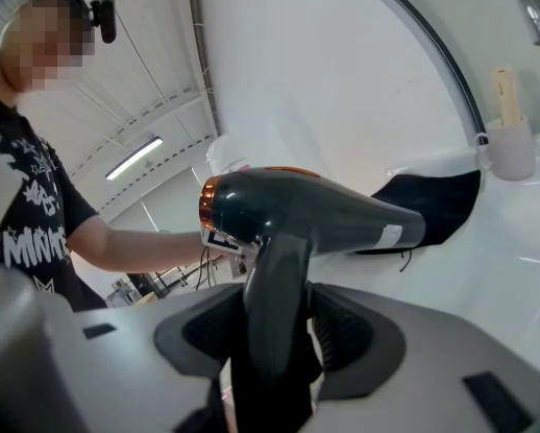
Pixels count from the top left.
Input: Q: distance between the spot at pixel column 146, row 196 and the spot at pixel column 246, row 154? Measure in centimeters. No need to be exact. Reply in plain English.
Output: The spot at pixel column 146, row 196 and the spot at pixel column 246, row 154 sit about 438 cm from each other.
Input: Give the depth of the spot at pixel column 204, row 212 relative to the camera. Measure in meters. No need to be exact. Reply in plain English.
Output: From the viewpoint of this photo, the spot at pixel column 204, row 212 is 0.13 m away.
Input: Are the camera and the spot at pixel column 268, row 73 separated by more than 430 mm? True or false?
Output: True
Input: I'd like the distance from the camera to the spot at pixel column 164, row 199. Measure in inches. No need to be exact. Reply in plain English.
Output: The spot at pixel column 164, row 199 is at a depth of 152 in.
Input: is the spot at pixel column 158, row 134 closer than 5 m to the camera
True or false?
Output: True
